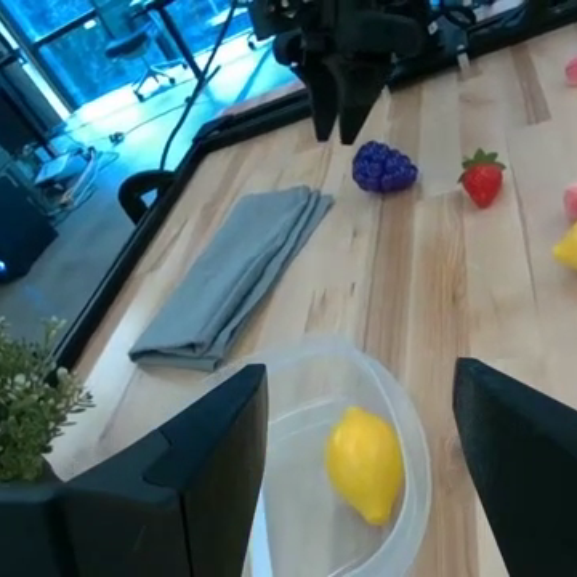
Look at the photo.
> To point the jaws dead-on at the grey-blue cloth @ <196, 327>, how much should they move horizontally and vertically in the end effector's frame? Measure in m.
The sideways and vertical offset from the gripper's axis to the grey-blue cloth @ <196, 327> is 0.11 meters to the left and 0.13 meters down.
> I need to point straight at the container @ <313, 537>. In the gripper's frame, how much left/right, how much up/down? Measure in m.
Aligning the claw with the container @ <313, 537> in the gripper's own frame takes 0.01 meters to the left and 0.17 meters down.
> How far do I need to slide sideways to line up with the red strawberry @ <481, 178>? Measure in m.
Measured left/right from the fingertips, the red strawberry @ <481, 178> sits 0.13 meters to the right.
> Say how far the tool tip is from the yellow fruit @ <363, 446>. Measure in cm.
Distance from the claw tips to the yellow fruit @ <363, 446> is estimated at 17 centimeters.
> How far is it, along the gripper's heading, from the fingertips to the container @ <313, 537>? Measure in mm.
Counting only the direction the gripper points, the container @ <313, 537> is ahead of the jaw tips by 131 millimeters.
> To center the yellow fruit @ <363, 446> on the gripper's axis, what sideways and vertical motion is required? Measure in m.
Aligning the claw with the yellow fruit @ <363, 446> in the gripper's frame takes 0.02 meters to the right and 0.11 meters down.
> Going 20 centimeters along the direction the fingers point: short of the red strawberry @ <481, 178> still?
yes
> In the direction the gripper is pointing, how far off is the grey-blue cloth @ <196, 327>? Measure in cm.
Counting only the direction the gripper points, the grey-blue cloth @ <196, 327> is ahead of the jaw tips by 31 centimeters.
